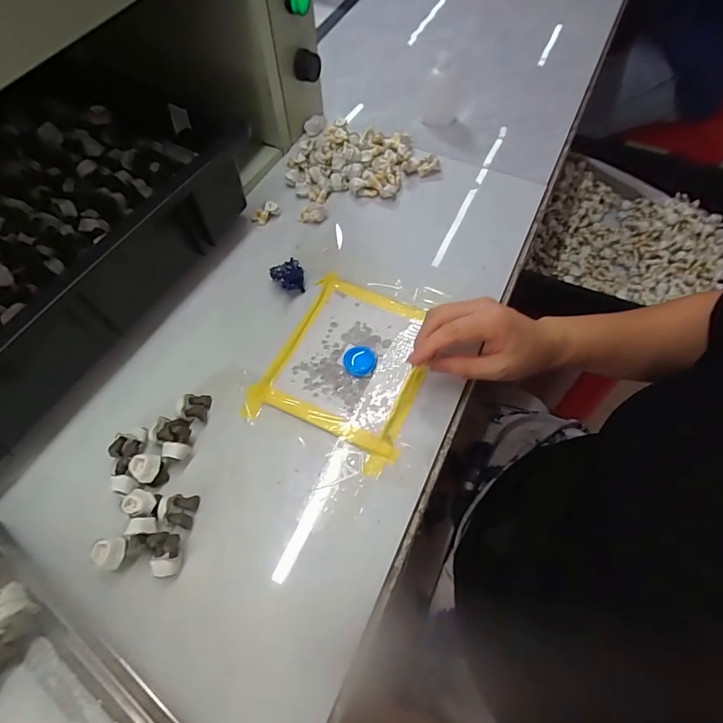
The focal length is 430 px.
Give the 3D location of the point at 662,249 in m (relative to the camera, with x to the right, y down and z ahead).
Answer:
(0.533, -0.198, 0.763)

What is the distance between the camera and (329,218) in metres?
0.493

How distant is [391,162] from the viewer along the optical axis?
1.676 feet

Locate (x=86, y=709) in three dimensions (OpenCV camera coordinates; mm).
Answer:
(-181, 229, 283)

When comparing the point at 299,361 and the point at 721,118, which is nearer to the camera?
the point at 299,361

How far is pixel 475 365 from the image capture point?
34.9 cm

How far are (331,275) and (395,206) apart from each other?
129mm

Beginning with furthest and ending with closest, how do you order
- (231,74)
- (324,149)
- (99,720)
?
(324,149) > (231,74) > (99,720)

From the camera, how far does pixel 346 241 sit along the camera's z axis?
1.577ft

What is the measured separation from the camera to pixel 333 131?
1.810 feet

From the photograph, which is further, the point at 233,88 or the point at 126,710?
the point at 233,88

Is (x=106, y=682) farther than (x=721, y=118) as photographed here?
No

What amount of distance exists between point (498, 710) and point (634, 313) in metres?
0.424

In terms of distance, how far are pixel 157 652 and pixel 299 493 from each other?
5.58 inches

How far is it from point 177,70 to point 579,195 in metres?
0.675

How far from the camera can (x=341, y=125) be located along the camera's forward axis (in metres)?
0.551

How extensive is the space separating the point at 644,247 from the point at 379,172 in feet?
1.811

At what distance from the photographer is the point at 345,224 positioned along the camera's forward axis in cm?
48.8

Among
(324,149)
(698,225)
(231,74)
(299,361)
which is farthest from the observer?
(698,225)

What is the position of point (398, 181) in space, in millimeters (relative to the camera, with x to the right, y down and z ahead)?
(44, -212, 507)

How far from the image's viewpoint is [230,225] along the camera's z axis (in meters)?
0.490

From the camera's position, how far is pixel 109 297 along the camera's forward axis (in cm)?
41.8

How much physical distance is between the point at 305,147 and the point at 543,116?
33.0 cm
